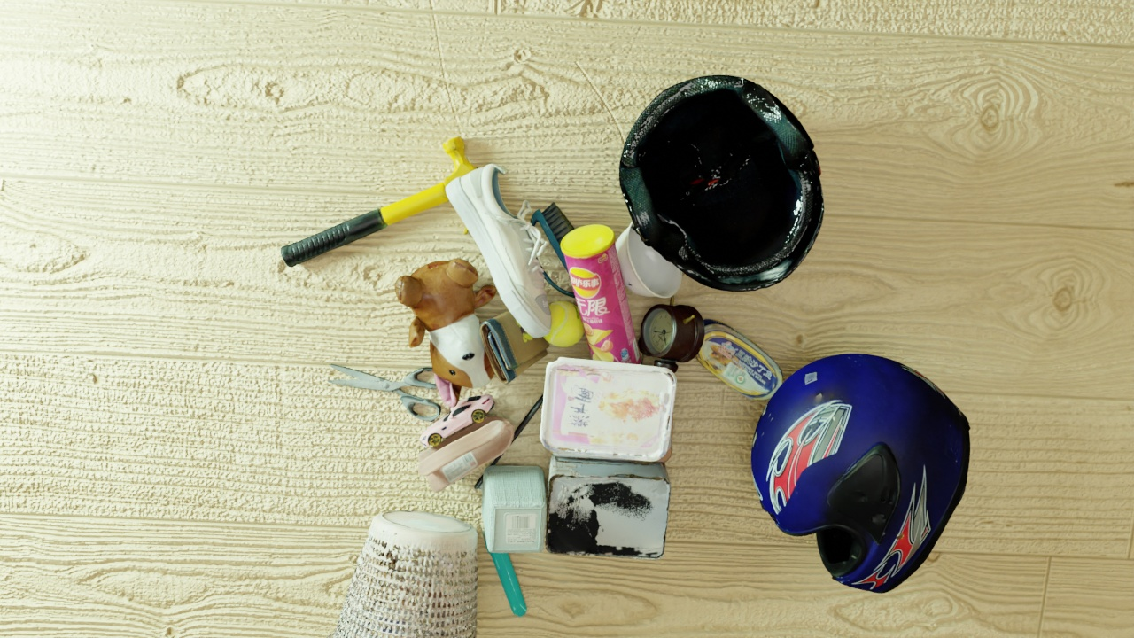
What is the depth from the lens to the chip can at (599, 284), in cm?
109.8
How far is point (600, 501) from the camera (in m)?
1.119
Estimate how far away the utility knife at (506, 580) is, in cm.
123.5
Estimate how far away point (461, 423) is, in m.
1.155
